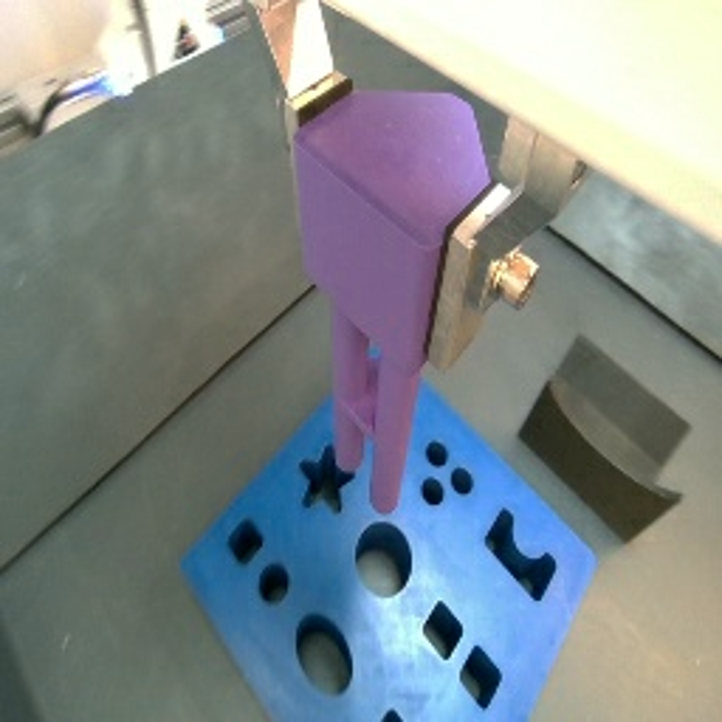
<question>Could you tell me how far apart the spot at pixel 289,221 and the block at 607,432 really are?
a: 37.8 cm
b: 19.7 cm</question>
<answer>a</answer>
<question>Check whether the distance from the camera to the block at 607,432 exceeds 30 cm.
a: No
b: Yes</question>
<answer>b</answer>
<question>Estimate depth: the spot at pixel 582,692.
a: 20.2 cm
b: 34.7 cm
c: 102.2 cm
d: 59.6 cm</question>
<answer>b</answer>
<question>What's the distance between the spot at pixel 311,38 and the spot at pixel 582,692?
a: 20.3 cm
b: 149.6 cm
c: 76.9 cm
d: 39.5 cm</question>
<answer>d</answer>
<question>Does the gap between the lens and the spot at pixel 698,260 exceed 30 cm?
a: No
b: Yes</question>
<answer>b</answer>
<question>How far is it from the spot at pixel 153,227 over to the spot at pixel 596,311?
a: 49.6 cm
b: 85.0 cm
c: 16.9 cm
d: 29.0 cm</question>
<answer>a</answer>
